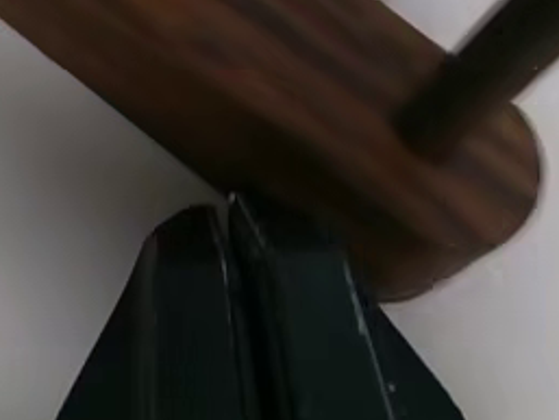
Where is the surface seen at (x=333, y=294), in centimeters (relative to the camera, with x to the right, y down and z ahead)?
(0.4, 0.7, 7.3)

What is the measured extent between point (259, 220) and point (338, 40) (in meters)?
0.02

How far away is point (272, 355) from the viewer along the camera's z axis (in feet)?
0.22

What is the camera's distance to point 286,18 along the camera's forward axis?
94 mm

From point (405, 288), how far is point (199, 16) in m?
0.04

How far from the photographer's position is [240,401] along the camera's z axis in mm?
64

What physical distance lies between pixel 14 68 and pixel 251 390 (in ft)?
0.20

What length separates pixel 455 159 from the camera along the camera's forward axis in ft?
0.31

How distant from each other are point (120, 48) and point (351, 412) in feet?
0.17

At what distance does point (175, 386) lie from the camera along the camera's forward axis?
0.06 meters

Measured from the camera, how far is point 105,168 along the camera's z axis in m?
0.11

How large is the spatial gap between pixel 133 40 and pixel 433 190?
1.43 inches

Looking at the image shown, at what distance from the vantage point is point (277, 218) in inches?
3.43

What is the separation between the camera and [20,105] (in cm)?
10.6

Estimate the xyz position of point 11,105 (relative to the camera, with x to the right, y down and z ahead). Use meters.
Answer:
(-0.034, -0.013, 0.106)

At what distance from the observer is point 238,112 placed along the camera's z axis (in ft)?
0.30

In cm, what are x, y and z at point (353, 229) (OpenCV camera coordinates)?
(0.8, 0.2, 9.5)
